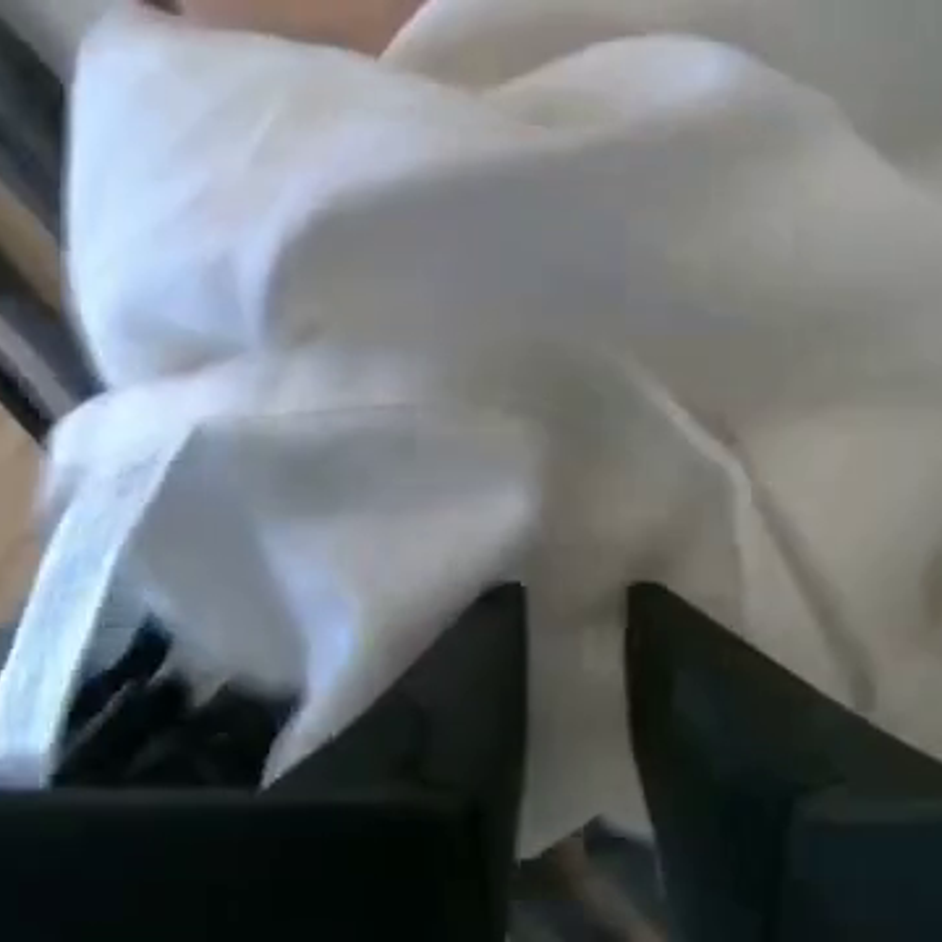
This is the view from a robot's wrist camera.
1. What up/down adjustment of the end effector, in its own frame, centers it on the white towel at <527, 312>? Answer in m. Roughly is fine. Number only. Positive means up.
0.04
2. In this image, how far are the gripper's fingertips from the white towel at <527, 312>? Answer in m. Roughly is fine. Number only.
0.04
